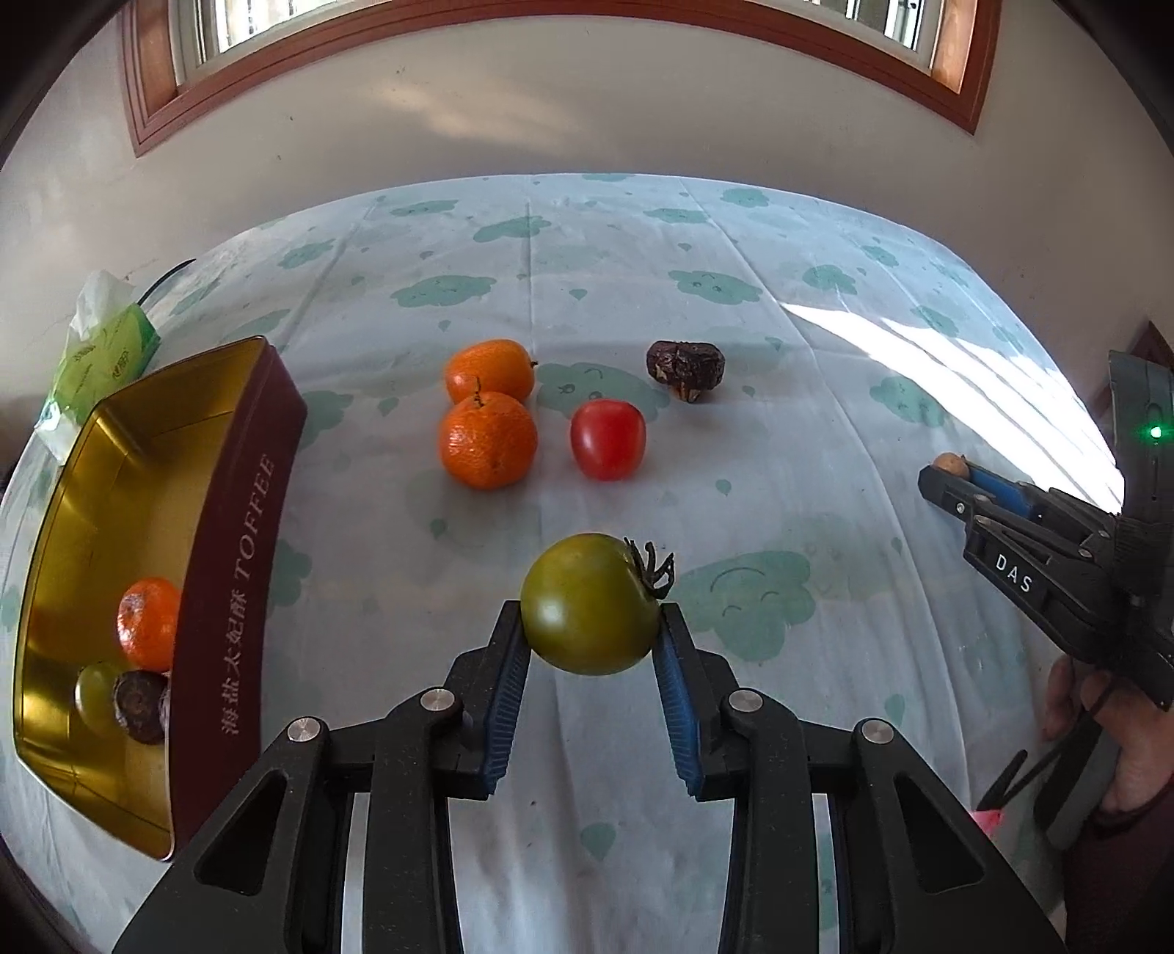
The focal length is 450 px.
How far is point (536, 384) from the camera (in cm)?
22.1
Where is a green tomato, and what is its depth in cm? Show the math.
Position in the image: (589, 604)
Edge pixels: (523, 582), (660, 623)
Size in pixels = sqrt((660 - 523)**2 + (623 - 582)**2) = 143 px
Physical size ~ 3.4 cm
Depth = focal length * physical size / size in pixels = 450 * 3.4 / 143 = 10.7 cm
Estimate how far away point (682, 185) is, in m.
0.407
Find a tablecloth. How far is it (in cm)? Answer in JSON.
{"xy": [771, 411], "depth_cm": 22.0}
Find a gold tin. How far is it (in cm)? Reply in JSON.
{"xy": [243, 528], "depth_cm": 14.3}
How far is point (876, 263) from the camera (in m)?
0.351
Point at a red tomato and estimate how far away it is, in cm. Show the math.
Position in the image: (607, 439)
Edge pixels: (608, 398), (608, 481)
Size in pixels = 481 - 398 = 83 px
Physical size ~ 3.4 cm
Depth = focal length * physical size / size in pixels = 450 * 3.4 / 83 = 18.4 cm
